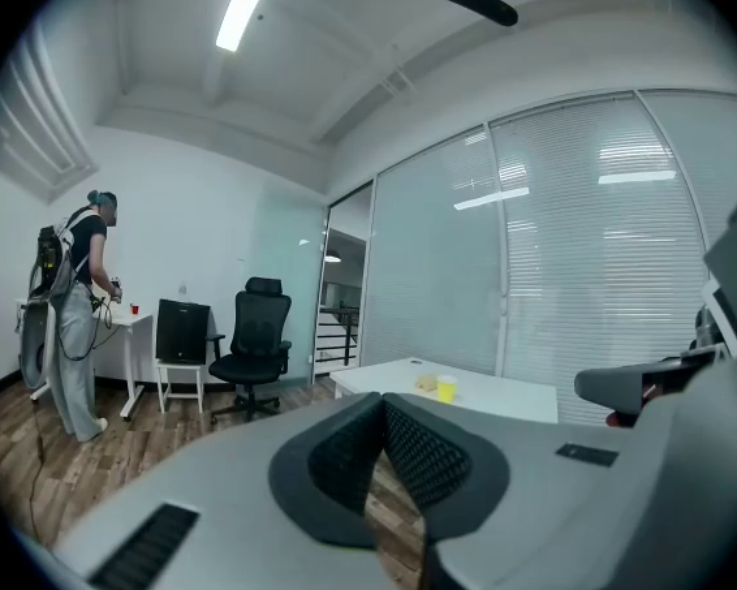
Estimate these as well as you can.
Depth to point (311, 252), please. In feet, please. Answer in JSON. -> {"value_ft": 7.8}
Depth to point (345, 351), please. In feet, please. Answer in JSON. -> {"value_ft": 9.3}
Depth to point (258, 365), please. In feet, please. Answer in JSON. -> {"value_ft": 4.4}
